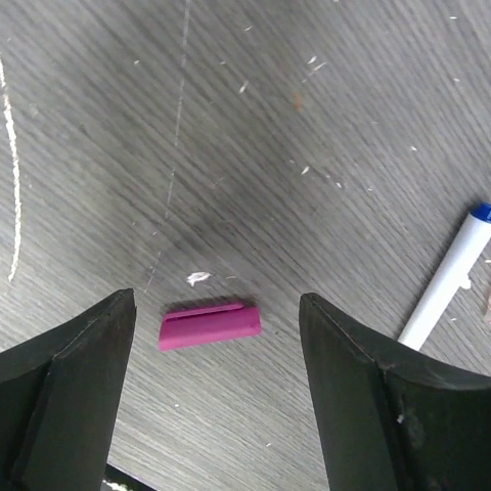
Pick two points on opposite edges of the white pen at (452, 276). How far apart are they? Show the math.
Physical size ≈ 1.0 cm
Edge pixels: (438, 268), (462, 283)
Size in the image = √((462 − 438)² + (283 − 268)²) = 28 px
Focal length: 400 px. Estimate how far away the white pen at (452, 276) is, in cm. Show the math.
Depth = focal length × physical size ÷ size in the image = 400 × 1.0 ÷ 28 = 14.3 cm
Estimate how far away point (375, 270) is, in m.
0.159
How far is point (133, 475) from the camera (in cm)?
21.6
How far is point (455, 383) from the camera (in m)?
0.064
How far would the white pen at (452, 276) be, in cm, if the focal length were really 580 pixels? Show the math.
Depth = focal length × physical size ÷ size in the image = 580 × 1.0 ÷ 28 = 20.7 cm
